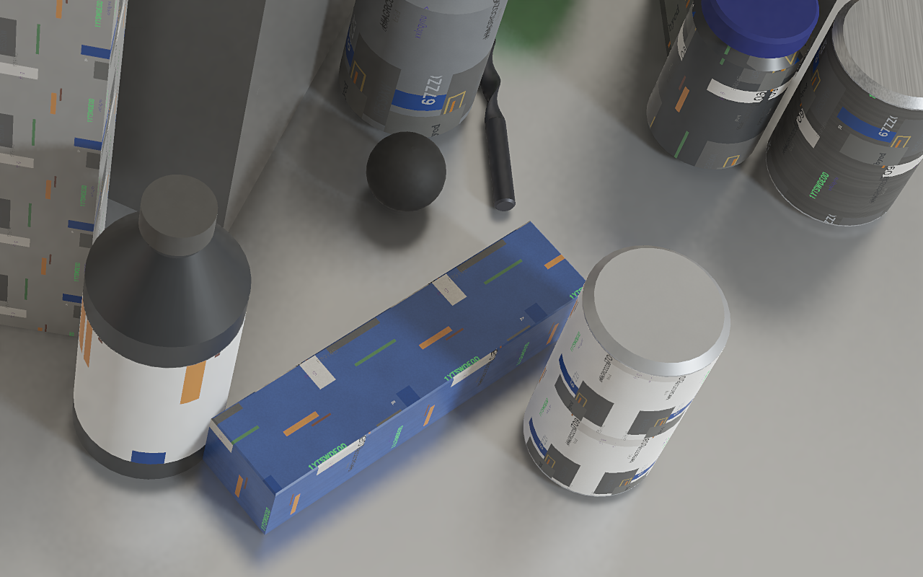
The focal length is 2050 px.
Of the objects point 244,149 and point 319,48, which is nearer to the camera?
point 244,149

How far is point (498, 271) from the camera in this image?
0.973 m

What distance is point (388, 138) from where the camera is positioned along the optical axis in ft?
3.317

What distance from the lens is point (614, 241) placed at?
1046mm

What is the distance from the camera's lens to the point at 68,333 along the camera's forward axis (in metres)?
0.952

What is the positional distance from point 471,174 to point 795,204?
0.172 metres

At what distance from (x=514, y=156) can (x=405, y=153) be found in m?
0.083

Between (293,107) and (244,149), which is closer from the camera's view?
(244,149)

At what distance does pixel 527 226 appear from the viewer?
0.990m

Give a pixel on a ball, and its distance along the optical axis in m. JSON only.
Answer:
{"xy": [406, 172], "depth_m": 0.999}

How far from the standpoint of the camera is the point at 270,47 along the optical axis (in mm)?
900

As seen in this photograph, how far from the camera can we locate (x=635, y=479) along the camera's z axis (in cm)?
95.7

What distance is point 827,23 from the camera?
1.159 m

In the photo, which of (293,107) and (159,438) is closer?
(159,438)

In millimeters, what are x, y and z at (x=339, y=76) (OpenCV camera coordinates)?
(-63, -110, 1059)

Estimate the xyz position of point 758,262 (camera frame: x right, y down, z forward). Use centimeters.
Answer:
(15.3, -1.4, 105.8)

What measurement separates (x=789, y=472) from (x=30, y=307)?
368mm

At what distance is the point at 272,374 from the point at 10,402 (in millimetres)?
121
